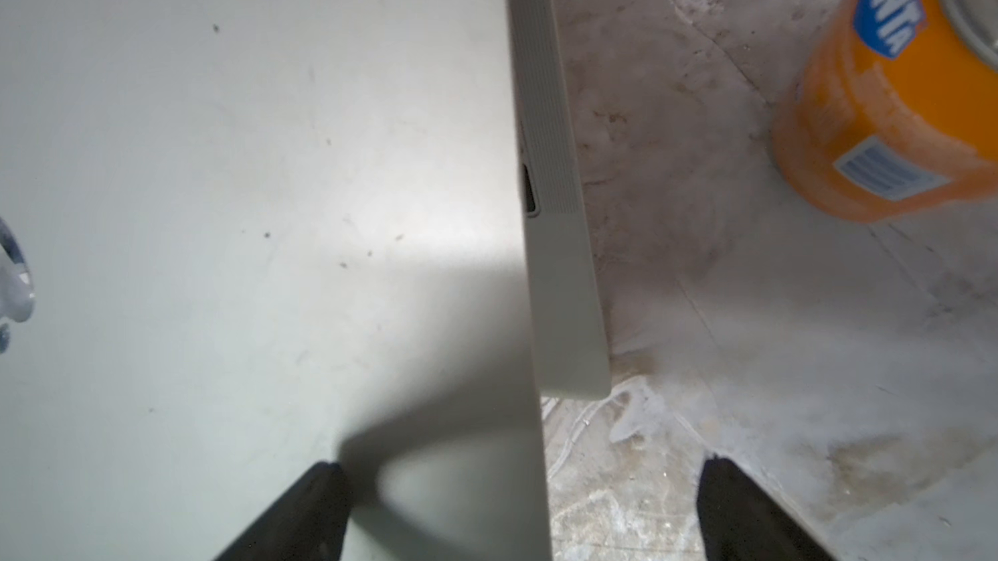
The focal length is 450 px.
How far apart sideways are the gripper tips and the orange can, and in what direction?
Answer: 3.1 in right.
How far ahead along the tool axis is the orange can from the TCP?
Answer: 0.7 in.
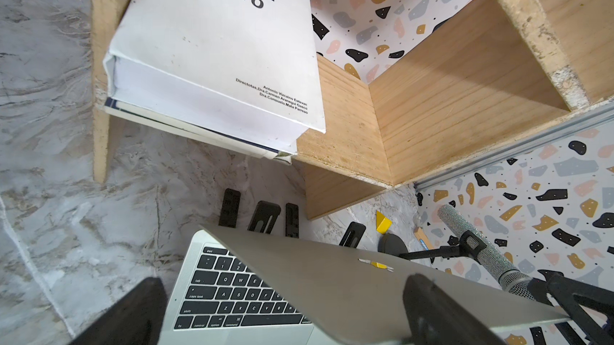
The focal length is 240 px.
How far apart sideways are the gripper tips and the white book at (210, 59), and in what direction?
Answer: 2.1 in left.
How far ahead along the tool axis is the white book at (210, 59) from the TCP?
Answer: 4.5 in.
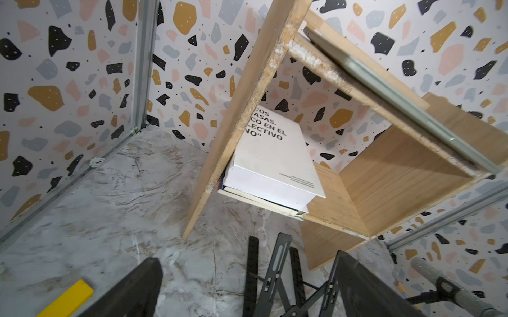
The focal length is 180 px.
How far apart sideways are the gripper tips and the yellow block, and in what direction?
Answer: 11.1 in left.
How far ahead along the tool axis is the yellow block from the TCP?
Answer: 3.9 in.
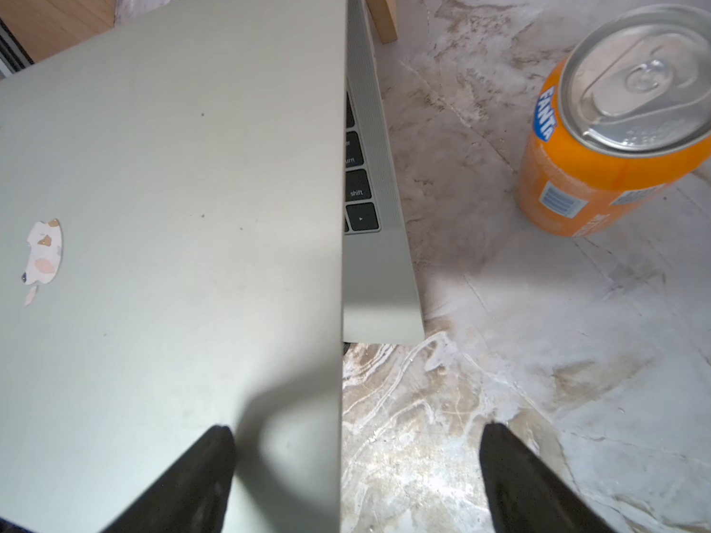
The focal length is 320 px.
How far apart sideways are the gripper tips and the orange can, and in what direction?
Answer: 3.9 in right.
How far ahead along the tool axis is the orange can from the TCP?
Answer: 2.5 in.
